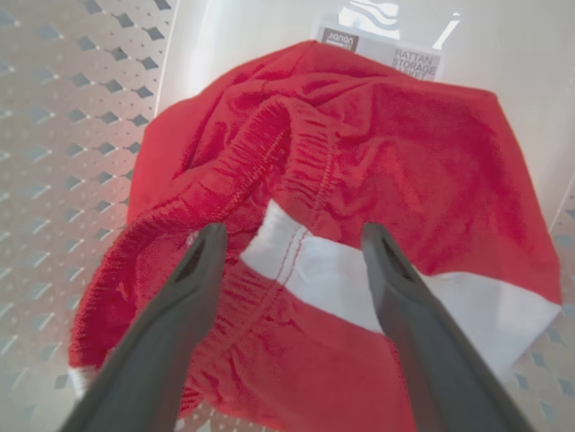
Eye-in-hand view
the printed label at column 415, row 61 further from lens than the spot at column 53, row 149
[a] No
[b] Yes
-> b
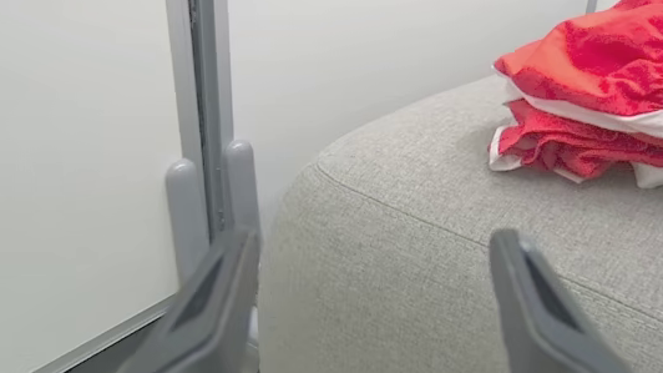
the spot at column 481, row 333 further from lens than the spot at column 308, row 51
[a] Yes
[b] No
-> b
